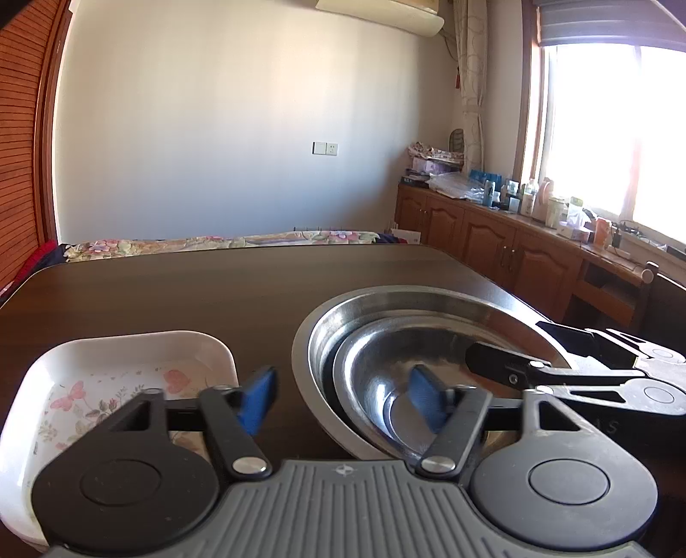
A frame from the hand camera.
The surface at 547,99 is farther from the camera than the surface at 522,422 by 1304 millimetres.
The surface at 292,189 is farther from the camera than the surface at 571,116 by 727 millimetres.
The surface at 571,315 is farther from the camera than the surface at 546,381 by 960 millimetres.
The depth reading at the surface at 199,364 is 190 millimetres.
